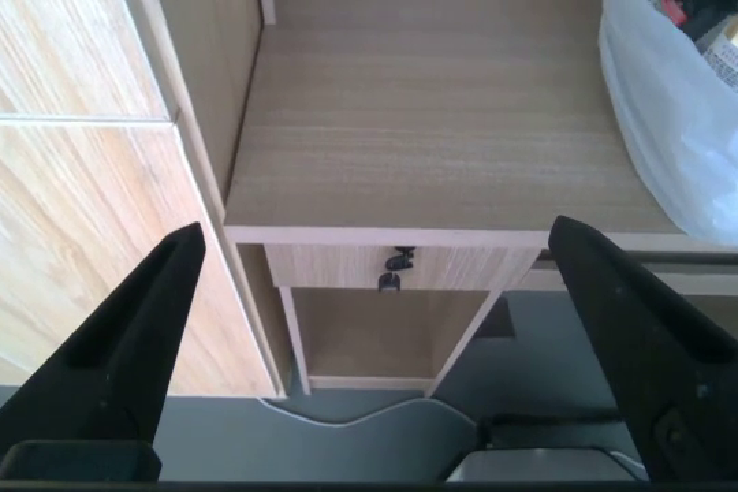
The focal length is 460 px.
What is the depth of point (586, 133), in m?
0.490
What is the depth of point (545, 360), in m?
1.089
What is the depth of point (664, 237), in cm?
42.1
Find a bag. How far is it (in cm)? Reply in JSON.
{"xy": [696, 137], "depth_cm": 36.9}
